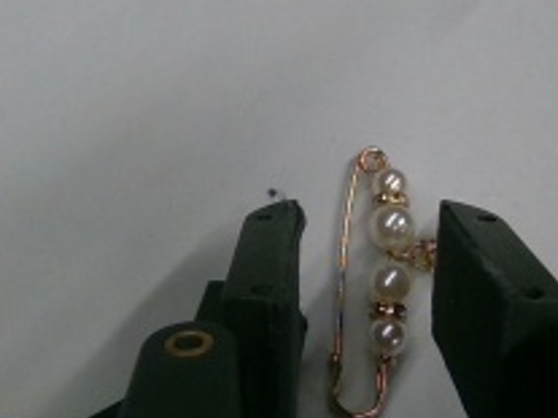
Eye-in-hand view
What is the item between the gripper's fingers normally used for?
It is normally pinned to clothing as decoration or to hold fabric together.
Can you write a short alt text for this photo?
A gold-toned safety-pin brooch with pearl-like beads lies on a pale surface between two dark gripper fingers.
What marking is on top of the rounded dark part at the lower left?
A brass-coloured ring
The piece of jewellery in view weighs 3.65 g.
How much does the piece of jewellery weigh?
The piece of jewellery weighs 3.65 g.
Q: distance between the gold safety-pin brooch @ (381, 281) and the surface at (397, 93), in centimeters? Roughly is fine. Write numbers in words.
Five centimetres
